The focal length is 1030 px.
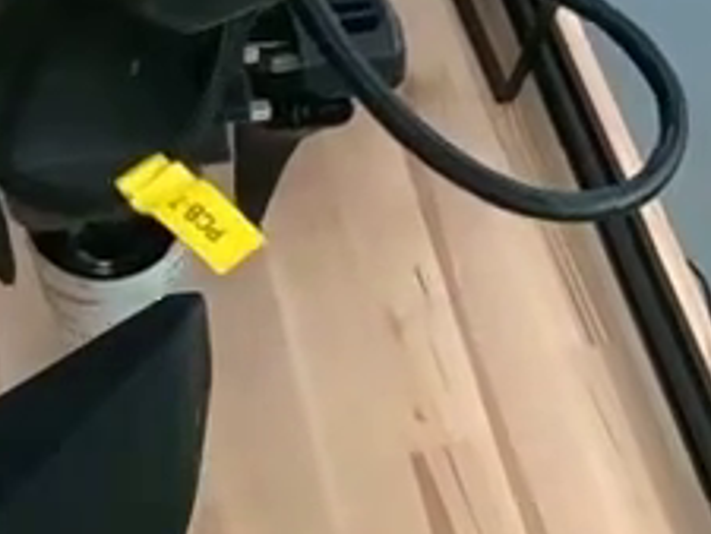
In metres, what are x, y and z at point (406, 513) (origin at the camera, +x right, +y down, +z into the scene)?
(0.025, 0.114, 0.494)

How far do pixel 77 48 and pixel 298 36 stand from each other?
0.238 feet

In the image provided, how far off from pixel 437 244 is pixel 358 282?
4.9 centimetres

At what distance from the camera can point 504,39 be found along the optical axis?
0.614 meters

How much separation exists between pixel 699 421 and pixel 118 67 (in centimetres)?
38.4

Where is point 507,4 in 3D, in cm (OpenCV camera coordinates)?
(9.5, -16.4, 62.4)

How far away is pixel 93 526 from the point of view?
0.259 feet

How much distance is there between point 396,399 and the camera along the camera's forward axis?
1.695ft

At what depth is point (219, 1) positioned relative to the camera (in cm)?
20.9

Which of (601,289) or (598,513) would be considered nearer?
(598,513)

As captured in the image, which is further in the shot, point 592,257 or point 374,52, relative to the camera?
point 592,257

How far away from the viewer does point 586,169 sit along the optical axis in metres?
0.579

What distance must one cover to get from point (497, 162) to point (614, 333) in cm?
11.6

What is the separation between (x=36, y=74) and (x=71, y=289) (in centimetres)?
13.4

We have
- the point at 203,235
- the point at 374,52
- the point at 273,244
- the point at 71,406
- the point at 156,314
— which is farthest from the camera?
the point at 273,244

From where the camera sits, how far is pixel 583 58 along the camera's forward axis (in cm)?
60.4

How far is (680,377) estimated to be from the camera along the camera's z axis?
1.740 ft

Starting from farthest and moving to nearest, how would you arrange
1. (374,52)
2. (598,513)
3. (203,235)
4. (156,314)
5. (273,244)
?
(273,244) → (598,513) → (374,52) → (203,235) → (156,314)

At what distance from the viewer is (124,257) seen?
14.08 inches

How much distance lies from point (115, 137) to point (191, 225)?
0.028 metres

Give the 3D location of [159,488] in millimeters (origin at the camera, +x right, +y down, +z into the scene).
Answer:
(-17, 19, 92)

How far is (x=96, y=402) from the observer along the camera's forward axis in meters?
0.081

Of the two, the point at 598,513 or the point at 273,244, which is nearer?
the point at 598,513
